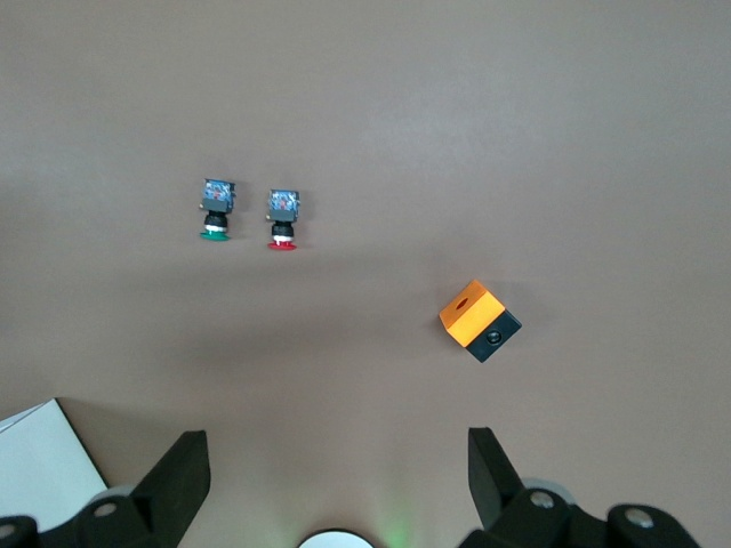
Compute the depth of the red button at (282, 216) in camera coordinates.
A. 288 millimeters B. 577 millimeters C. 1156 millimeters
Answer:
B. 577 millimeters
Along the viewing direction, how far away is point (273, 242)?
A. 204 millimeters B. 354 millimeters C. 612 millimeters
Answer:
C. 612 millimeters
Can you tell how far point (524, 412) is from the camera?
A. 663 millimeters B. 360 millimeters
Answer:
A. 663 millimeters
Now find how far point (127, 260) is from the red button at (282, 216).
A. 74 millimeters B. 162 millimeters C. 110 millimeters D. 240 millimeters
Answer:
D. 240 millimeters
